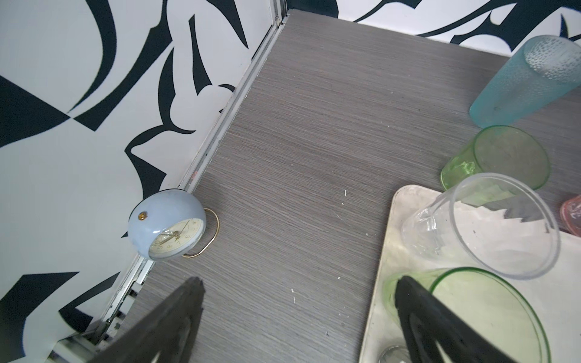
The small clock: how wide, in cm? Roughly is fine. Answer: 9 cm
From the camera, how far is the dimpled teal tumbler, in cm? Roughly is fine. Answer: 27 cm
